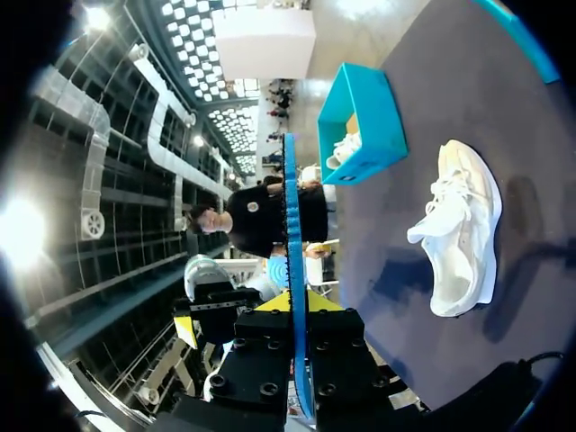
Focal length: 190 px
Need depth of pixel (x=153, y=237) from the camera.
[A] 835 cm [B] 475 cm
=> B
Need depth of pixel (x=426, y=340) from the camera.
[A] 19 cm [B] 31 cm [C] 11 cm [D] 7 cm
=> B
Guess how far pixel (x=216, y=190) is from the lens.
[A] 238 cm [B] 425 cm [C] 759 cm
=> C
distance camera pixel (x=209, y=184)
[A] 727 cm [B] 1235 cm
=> A
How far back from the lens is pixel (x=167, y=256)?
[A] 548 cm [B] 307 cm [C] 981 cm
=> A
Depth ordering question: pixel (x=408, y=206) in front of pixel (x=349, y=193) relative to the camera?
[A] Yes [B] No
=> A
